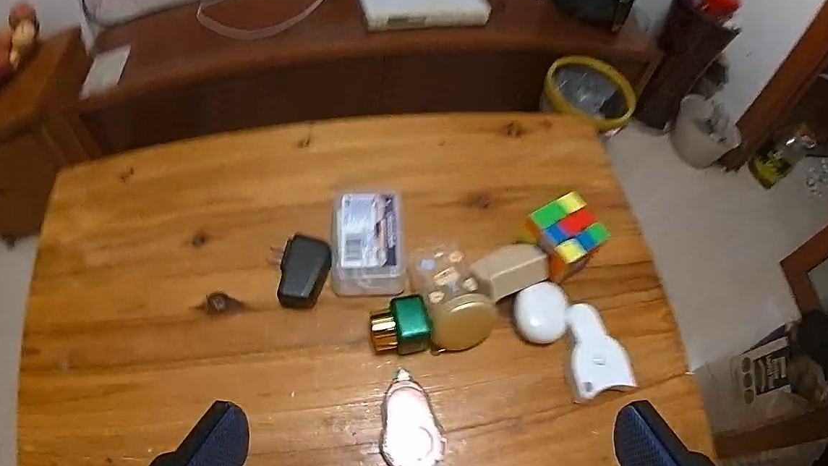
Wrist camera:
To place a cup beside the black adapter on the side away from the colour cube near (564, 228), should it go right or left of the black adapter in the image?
left
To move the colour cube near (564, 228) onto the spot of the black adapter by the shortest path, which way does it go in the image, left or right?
left
